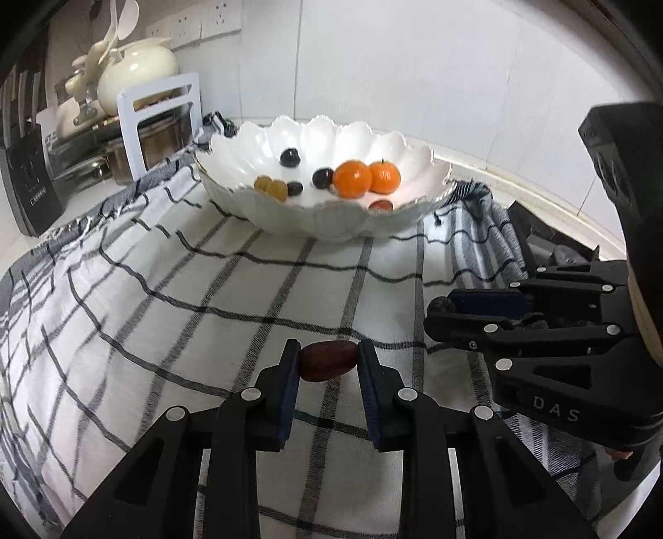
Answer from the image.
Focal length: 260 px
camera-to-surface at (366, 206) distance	10.9 inches
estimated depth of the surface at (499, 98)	9.9 inches
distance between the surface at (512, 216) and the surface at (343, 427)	10.6 inches
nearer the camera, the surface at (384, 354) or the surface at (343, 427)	The surface at (343, 427)
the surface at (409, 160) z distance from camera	12.1 inches
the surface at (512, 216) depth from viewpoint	8.8 inches
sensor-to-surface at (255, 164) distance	12.0 inches
